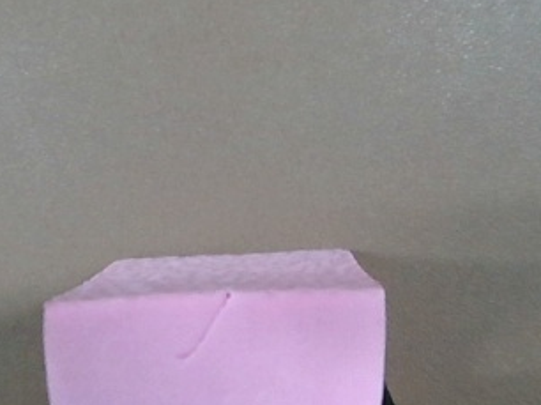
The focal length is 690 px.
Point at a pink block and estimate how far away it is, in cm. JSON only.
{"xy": [214, 382], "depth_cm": 11.6}
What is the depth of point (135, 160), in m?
0.182
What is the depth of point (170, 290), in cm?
12.1
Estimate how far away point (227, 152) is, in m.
0.182
